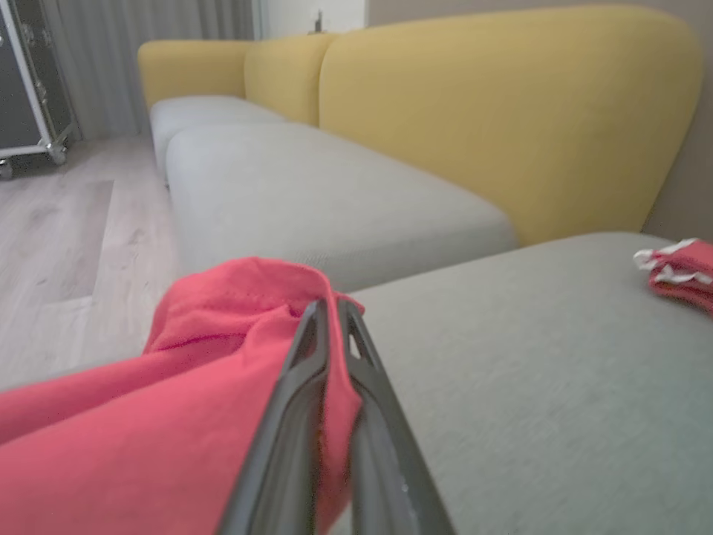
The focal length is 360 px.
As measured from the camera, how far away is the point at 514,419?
225mm

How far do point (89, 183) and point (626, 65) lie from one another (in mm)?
2129

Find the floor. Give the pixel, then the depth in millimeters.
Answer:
(3,244), 1168 millimeters

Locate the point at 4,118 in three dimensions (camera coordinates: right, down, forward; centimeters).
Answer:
(-177.2, -75.8, 166.9)

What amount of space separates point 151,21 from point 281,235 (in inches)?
123.23

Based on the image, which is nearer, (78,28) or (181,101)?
(181,101)

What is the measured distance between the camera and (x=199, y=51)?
2.179 meters

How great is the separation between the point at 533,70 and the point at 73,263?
132.7cm

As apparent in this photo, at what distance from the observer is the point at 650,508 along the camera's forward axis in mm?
181

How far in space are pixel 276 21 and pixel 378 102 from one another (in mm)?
1970

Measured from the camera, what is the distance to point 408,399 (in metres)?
0.236

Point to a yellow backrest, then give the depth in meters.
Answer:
(486, 111), 0.771 meters

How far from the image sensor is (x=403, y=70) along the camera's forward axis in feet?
3.212

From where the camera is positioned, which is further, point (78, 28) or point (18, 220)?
point (78, 28)

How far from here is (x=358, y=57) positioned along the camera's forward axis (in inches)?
46.21

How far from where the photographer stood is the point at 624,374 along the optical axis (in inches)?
10.51

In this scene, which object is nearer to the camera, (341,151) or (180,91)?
(341,151)

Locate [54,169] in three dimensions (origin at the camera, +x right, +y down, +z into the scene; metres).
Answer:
(-1.760, -0.580, 1.981)

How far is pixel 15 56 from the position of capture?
159.9cm
